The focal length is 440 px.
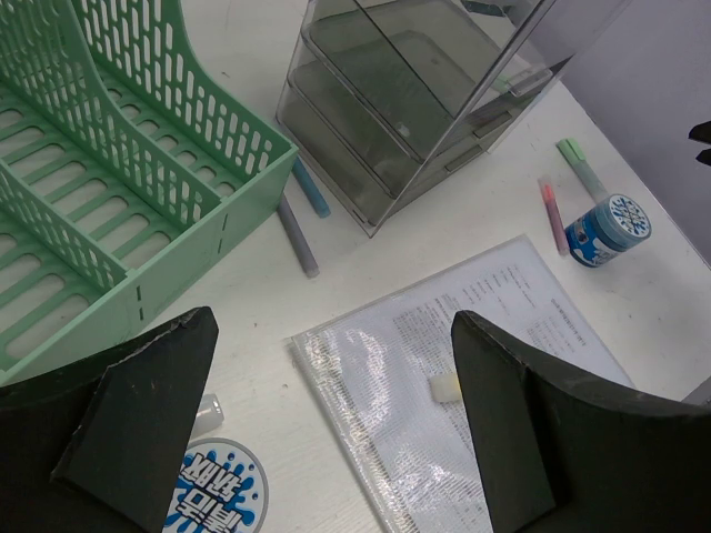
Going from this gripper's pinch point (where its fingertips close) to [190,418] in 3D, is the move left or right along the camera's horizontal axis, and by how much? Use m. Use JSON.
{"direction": "left", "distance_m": 0.041}

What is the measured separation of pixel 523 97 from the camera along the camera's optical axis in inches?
17.36

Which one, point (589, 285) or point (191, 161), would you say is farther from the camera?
point (589, 285)

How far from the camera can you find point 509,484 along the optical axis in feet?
0.318

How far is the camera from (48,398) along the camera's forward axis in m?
0.073

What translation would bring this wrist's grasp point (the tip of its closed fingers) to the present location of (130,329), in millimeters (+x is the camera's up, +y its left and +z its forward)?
(-24, 147, 156)

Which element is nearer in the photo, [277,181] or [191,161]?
[277,181]

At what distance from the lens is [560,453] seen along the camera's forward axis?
0.073 meters

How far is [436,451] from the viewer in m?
0.361

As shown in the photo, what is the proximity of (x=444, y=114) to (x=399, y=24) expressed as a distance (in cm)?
7.2

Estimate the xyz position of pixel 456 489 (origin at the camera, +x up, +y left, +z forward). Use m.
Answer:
(-0.177, -0.088, 0.352)

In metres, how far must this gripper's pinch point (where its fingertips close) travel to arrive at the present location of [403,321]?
0.268

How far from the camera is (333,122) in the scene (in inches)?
15.99

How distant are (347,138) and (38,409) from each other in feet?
1.213

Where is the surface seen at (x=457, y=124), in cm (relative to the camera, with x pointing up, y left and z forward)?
(11.1, -8.4, 33.0)

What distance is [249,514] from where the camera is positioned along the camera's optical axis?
0.236m

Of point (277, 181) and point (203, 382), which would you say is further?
point (277, 181)

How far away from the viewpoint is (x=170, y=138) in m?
0.409

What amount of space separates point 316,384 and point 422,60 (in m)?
0.261

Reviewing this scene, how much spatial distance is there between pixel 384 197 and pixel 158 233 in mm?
203

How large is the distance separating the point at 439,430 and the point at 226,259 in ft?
0.769

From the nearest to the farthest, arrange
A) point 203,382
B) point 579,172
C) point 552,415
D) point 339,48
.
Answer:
1. point 552,415
2. point 203,382
3. point 339,48
4. point 579,172

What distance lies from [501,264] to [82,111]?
42.3 centimetres

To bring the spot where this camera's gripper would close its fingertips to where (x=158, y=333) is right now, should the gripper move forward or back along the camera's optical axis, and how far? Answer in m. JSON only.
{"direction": "back", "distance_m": 0.035}

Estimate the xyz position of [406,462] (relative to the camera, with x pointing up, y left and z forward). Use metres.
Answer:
(-0.154, -0.047, 0.348)

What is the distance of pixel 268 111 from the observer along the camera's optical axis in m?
0.472

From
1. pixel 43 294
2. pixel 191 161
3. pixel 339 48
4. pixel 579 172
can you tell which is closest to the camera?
pixel 43 294
